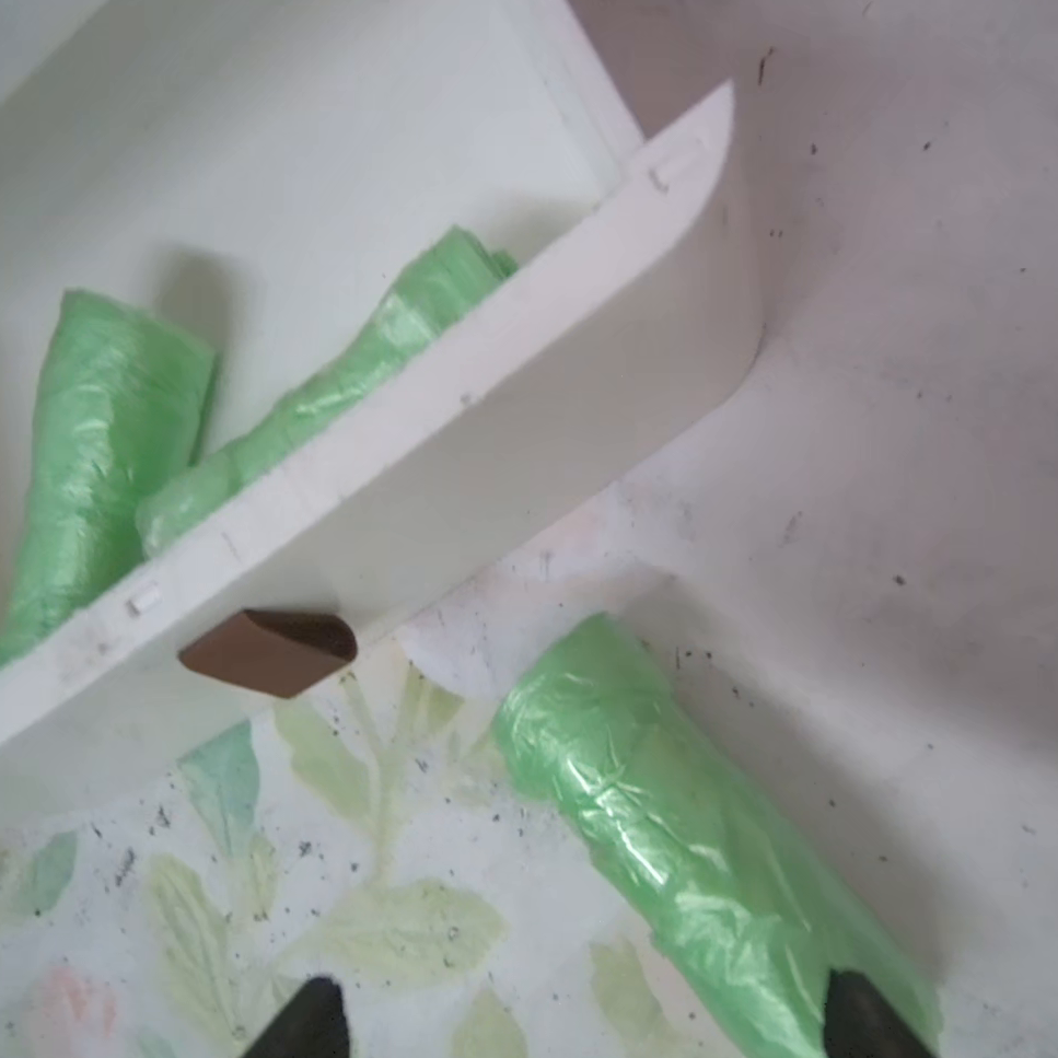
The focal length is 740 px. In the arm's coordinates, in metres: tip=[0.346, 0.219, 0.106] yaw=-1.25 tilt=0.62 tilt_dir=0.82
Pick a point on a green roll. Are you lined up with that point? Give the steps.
Green roll: pixel (663, 845)
Spot straight below the gripper: (677, 872)
Error right in the picture ≈ -0.003 m
Error up in the picture ≈ 0.005 m
Picture right, in the arm's axes = (cos(yaw), sin(yaw)) = (cos(-1.25), sin(-1.25)) = (0.315, -0.949)
Picture up, in the arm's axes = (-sin(yaw), cos(yaw)) = (0.949, 0.315)
Move = error right × picture right + error up × picture up = -0.003 × (0.315, -0.949) + 0.005 × (0.949, 0.315) = (0.004, 0.004) m
Target = tip + move = (0.346, 0.219) + (0.004, 0.004) = (0.350, 0.223) m
Length of the move = √(0.004² + 0.004²) = 0.006 m
Lined up (within 0.02 m)? 0.006 < 0.02, so yes
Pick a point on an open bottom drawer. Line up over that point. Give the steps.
Open bottom drawer: pixel (457, 433)
Spot straight below the gripper: (677, 872)
Error right in the picture ≈ -0.032 m
Error up in the picture ≈ 0.078 m
Picture right, in the arm's axes = (cos(yaw), sin(yaw)) = (cos(-1.25), sin(-1.25)) = (0.315, -0.949)
Picture up, in the arm's axes = (-sin(yaw), cos(yaw)) = (0.949, 0.315)
Move = error right × picture right + error up × picture up = -0.032 × (0.315, -0.949) + 0.078 × (0.949, 0.315) = (0.064, 0.055) m
Target = tip + move = (0.346, 0.219) + (0.064, 0.055) = (0.410, 0.274) m
Length of the move = √(0.064² + 0.055²) = 0.084 m
Lined up to begin with (within 0.02 m)? 0.084 ≥ 0.02, so no
